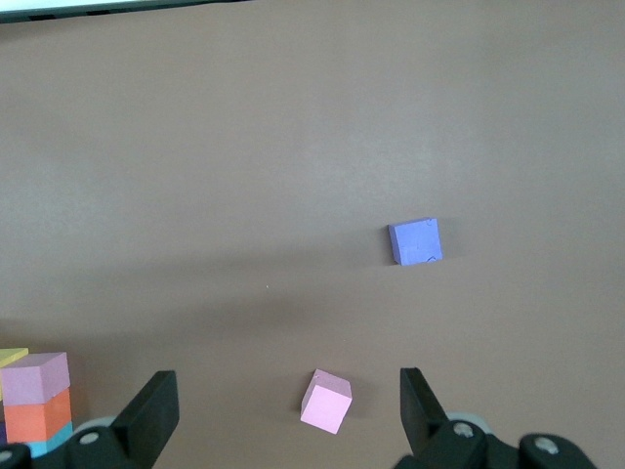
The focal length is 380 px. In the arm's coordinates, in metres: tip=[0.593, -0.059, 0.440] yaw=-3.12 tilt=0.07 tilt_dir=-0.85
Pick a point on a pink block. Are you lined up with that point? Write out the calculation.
Pink block: at (326, 401)
Where the gripper would land: (318, 256)
Offset right in the image ≈ 0.010 m
Offset up in the image ≈ -0.209 m
Image right, in the arm's axes = (cos(yaw), sin(yaw)) = (cos(-3.12), sin(-3.12)) = (-1.000, -0.022)
Image up, in the arm's axes = (-sin(yaw), cos(yaw)) = (0.022, -1.000)
Move = offset right * image right + offset up * image up = 0.010 * (-1.000, -0.022) + (-0.209) * (0.022, -1.000) = (-0.015, 0.209) m
Target = tip + move = (0.593, -0.059) + (-0.015, 0.209) = (0.578, 0.150) m
Distance to move = sqrt((-0.015)^2 + 0.209^2) = 0.210 m
Lined up (within 0.02 m)? 0.210 >= 0.02, so no
